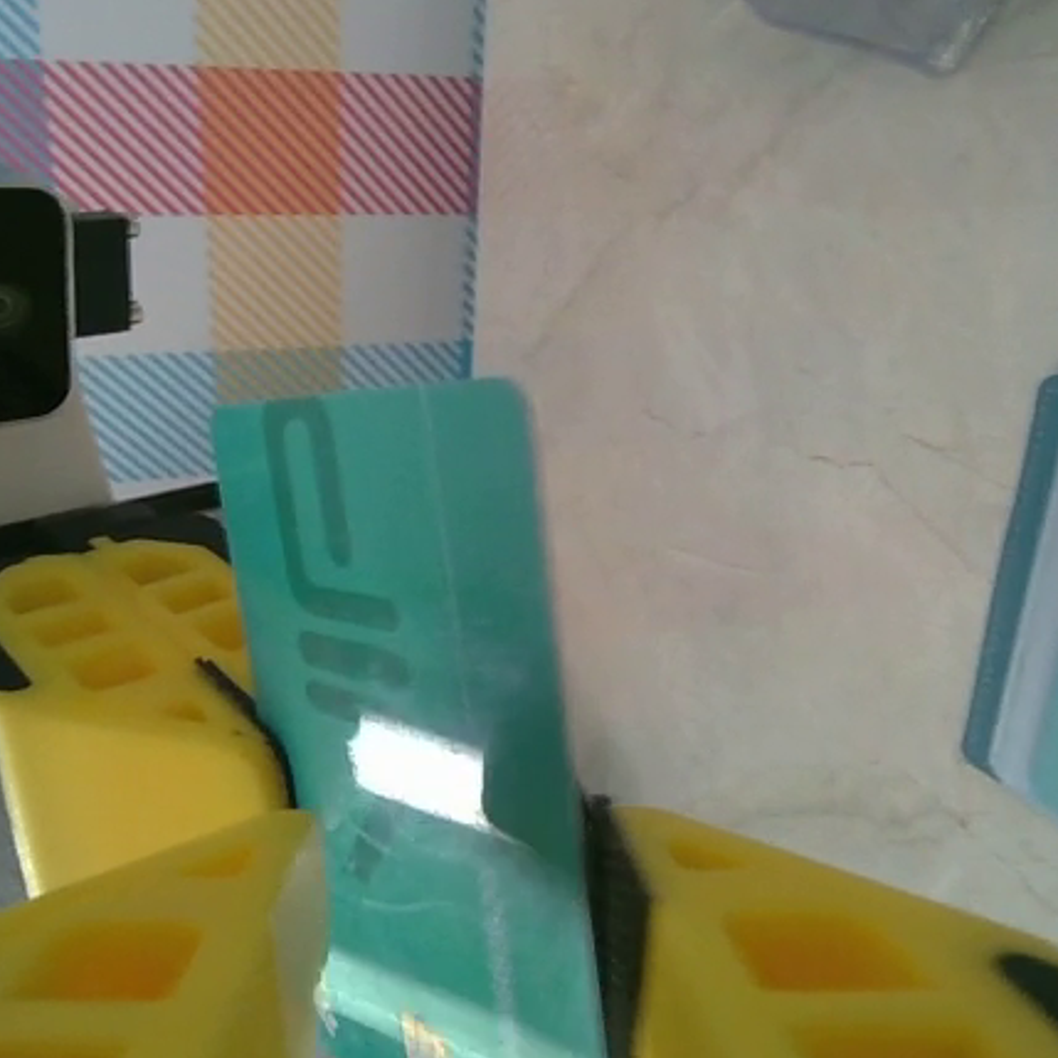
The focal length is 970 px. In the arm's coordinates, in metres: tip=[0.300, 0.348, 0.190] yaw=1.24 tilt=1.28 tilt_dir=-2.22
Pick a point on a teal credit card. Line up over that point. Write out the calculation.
Teal credit card: at (381, 506)
Spot straight below the gripper: (457, 857)
Error right in the picture ≈ -0.003 m
Error up in the picture ≈ 0.035 m
Picture right, in the arm's axes = (cos(yaw), sin(yaw)) = (cos(1.24), sin(1.24)) = (0.325, 0.946)
Picture up, in the arm's axes = (-sin(yaw), cos(yaw)) = (-0.946, 0.325)
Move = error right × picture right + error up × picture up = -0.003 × (0.325, 0.946) + 0.035 × (-0.946, 0.325) = (-0.034, 0.009) m
New position = tip + move = (0.300, 0.348) + (-0.034, 0.009) = (0.266, 0.357) m
Distance to move = √((-0.034)² + 0.009²) = 0.035 m
Lined up to begin with (within 0.02 m)? 0.035 ≥ 0.02, so no
